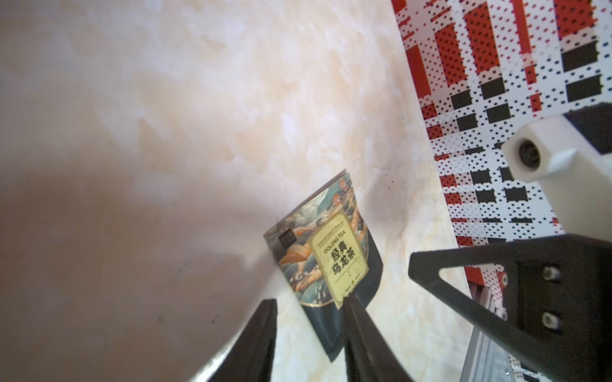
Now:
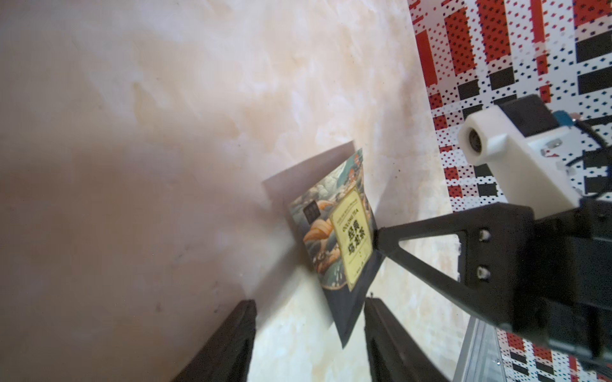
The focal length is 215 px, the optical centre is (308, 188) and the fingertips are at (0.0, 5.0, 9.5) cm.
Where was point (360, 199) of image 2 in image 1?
[348, 220]
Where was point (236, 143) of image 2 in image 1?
[231, 166]
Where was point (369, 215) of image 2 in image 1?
[361, 235]
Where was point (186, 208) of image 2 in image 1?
[185, 228]
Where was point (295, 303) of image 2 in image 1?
[290, 314]
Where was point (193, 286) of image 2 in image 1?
[192, 298]
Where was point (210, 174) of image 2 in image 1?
[207, 195]
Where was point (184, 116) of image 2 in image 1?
[183, 145]
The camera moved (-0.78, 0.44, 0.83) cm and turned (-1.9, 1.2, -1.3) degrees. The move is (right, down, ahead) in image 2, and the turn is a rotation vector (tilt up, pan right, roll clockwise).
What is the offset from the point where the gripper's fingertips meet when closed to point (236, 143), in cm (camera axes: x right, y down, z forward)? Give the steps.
Same point in image 1: (231, 166)
Lens distortion: small, but non-square pixels can throw off triangulation
Depth ≈ 10.0 cm
Right of the camera = (x - centre x) · depth / focal length = (236 - 308) · 10.0 / 215 = -3.3 cm
Down from the camera = (y - centre y) · depth / focal length = (143 - 188) · 10.0 / 215 = -2.1 cm
Offset = (right, down, depth) - fingertips = (-3.3, -2.1, 10.0) - (0.0, 5.0, 9.5) = (-3.3, -7.1, 0.5) cm
Would closing now pinch that exact spot? no
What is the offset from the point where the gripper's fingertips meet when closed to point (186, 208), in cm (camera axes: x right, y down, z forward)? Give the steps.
Same point in image 1: (185, 228)
Lens distortion: small, but non-square pixels can throw off triangulation
Depth ≈ 8.6 cm
Right of the camera = (x - centre x) · depth / focal length = (186 - 308) · 8.6 / 215 = -4.9 cm
Down from the camera = (y - centre y) · depth / focal length = (208 - 188) · 8.6 / 215 = 0.8 cm
Offset = (right, down, depth) - fingertips = (-4.9, 0.8, 8.6) - (0.0, 5.0, 9.5) = (-4.9, -4.2, -0.9) cm
Would closing now pinch that exact spot? no
